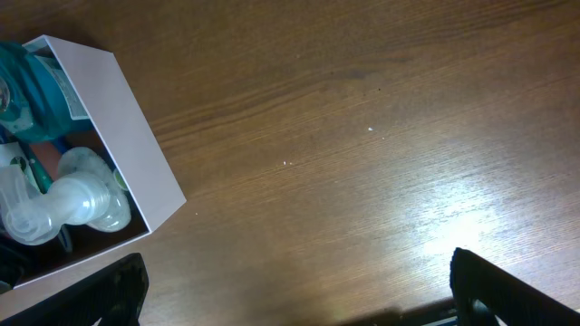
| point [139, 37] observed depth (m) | 0.328 |
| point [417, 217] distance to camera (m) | 0.364 |
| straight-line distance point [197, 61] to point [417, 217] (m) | 0.323 |
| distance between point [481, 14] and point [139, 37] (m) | 0.379 |
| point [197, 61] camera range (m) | 0.332 |
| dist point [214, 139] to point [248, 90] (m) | 0.071 |
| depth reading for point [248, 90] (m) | 0.337 |
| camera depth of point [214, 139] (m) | 0.349 |
